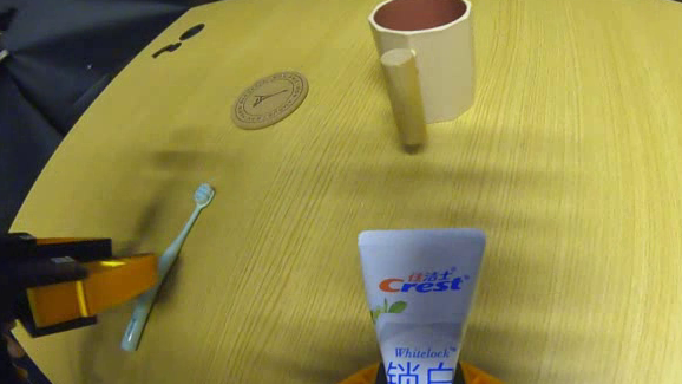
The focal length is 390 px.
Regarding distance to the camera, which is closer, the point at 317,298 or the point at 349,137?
the point at 317,298

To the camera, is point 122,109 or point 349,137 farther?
point 122,109

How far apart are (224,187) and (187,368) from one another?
187 mm

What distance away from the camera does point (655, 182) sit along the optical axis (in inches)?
8.61

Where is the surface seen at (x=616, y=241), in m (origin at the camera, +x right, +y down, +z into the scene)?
(0.187, 0.039, 0.208)

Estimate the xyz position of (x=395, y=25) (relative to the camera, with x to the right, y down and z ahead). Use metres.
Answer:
(0.041, -0.162, 0.294)

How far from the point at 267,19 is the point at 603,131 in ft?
1.710

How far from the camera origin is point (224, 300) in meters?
0.282

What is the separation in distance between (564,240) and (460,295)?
0.150 meters

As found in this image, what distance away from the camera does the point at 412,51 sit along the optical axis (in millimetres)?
232

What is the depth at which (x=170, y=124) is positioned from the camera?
452 mm

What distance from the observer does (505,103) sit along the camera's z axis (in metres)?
0.308

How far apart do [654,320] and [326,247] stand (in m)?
0.242

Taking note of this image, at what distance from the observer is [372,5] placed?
48.4cm

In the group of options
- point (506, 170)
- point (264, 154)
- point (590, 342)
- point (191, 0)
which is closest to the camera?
point (590, 342)

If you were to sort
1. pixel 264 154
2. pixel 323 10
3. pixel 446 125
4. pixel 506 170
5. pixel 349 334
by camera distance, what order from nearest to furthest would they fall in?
pixel 349 334 → pixel 506 170 → pixel 446 125 → pixel 264 154 → pixel 323 10

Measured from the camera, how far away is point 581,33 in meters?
0.337

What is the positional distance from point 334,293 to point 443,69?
0.204m

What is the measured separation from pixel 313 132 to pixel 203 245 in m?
0.154

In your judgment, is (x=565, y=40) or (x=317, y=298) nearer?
(x=317, y=298)

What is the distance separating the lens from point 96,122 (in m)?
0.557

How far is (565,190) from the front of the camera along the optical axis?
243 millimetres

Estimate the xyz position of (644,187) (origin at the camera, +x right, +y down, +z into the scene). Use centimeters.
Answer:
(22.8, -0.6, 22.0)
